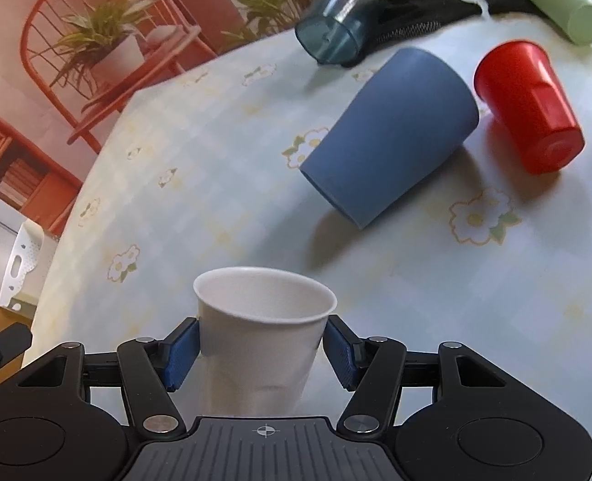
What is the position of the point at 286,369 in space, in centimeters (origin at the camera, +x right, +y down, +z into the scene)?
(-0.3, 4.6, 11.7)

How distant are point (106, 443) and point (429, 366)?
83 mm

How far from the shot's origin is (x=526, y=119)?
151mm

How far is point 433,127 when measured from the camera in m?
0.169

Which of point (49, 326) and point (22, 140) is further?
point (22, 140)

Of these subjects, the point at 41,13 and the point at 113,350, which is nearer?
the point at 113,350

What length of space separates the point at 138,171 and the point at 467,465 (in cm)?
40.9

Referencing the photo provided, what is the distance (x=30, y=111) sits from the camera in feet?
1.997

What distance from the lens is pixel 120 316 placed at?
265mm

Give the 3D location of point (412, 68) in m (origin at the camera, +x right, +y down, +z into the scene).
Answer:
(0.067, -0.096, 0.166)

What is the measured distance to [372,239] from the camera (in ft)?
0.678

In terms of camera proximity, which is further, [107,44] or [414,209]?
[107,44]

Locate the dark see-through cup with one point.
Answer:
(337, 28)

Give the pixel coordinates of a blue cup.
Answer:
(392,131)

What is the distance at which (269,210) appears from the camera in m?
0.252

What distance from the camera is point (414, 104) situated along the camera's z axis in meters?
0.165

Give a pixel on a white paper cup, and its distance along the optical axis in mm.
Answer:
(262,336), 109 mm

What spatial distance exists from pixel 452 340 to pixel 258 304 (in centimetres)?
10.2

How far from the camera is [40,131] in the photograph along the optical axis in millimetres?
655

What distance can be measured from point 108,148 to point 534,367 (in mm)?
561
